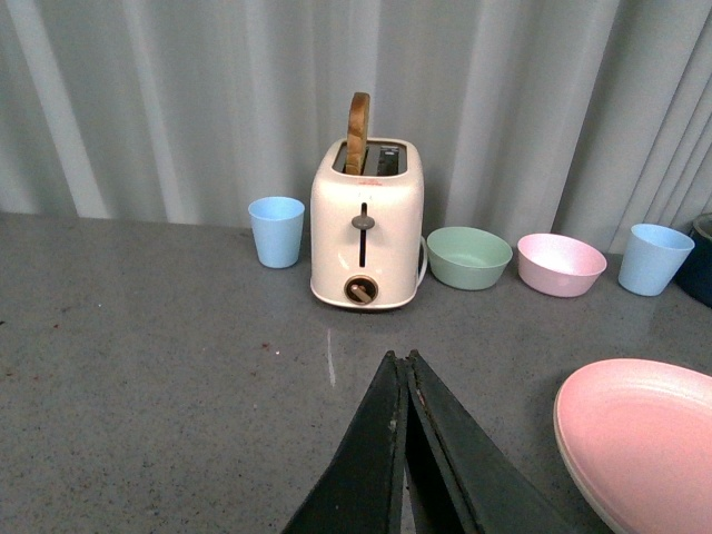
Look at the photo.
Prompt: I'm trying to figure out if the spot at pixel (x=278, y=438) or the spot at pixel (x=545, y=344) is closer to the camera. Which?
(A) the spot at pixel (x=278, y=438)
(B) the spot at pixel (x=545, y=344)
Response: A

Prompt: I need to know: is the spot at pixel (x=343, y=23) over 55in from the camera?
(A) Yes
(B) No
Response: B

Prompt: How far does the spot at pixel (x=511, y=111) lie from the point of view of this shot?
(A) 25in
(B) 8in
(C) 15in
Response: A

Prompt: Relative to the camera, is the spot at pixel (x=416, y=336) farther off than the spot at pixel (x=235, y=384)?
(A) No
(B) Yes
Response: B

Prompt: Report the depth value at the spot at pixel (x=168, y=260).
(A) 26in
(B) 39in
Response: A

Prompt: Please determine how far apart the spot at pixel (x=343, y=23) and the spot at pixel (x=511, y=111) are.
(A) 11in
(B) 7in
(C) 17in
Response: A

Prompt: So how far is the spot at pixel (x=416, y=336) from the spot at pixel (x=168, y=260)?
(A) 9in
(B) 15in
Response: B

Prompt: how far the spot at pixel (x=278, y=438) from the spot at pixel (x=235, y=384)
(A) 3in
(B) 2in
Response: A

